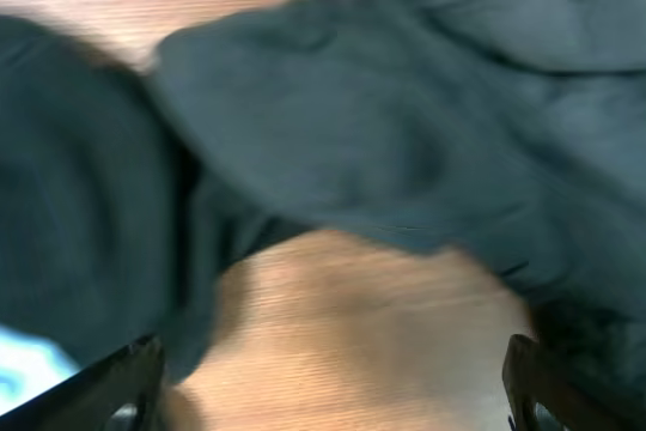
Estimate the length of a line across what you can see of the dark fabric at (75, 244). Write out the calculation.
Physical size ≈ 10.6 cm
Opposite edges: (37, 334), (142, 90)
Size in pixels = √((142 − 37)² + (334 − 90)²) = 266 px
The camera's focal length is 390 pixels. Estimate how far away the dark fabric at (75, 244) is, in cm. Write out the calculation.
Distance from the camera = focal length × physical size / size in pixels = 390 × 10.6 / 266 = 15.5 cm
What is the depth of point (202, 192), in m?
0.17
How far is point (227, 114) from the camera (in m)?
0.17
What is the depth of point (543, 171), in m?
0.21
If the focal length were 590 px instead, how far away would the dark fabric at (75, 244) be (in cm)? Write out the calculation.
Distance from the camera = focal length × physical size / size in pixels = 590 × 10.6 / 266 = 23.5 cm
